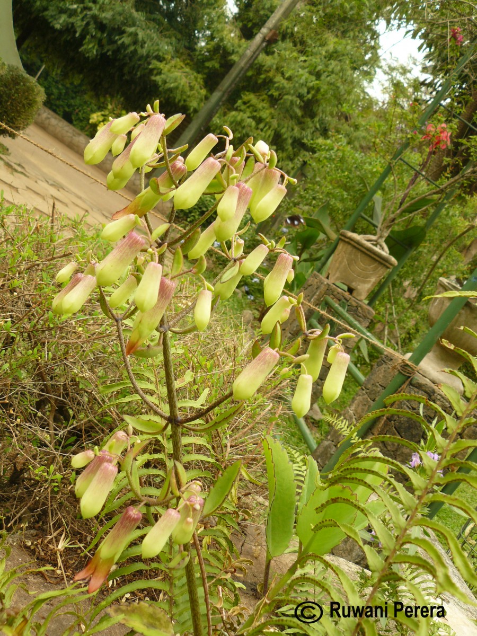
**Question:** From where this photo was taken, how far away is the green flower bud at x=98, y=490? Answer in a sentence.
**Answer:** Relative to the camera, the green flower bud at x=98, y=490 sits at a depth of 38.2 cm.

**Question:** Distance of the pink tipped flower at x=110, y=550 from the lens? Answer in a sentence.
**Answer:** The z-distance from the camera to the pink tipped flower at x=110, y=550 is 38.5 cm.

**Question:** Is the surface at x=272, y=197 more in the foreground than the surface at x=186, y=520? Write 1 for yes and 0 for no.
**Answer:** 0

